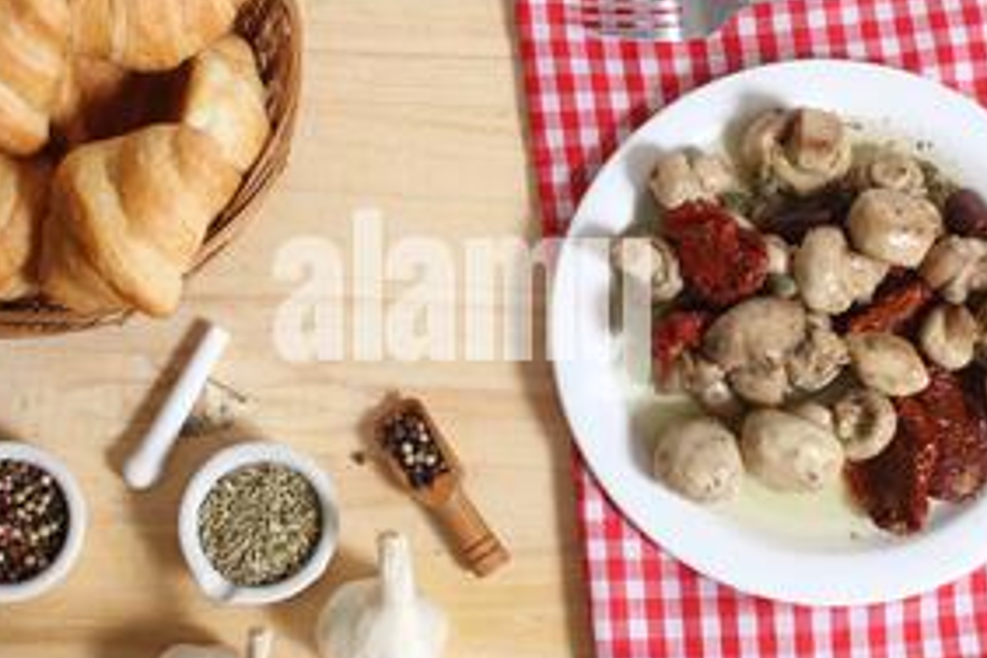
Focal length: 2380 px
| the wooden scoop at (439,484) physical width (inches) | 0.9 |
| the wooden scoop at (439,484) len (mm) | 85 |
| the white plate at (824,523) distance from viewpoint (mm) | 1021 |
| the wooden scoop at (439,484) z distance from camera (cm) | 101.7 |
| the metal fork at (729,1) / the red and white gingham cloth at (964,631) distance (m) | 0.293 |
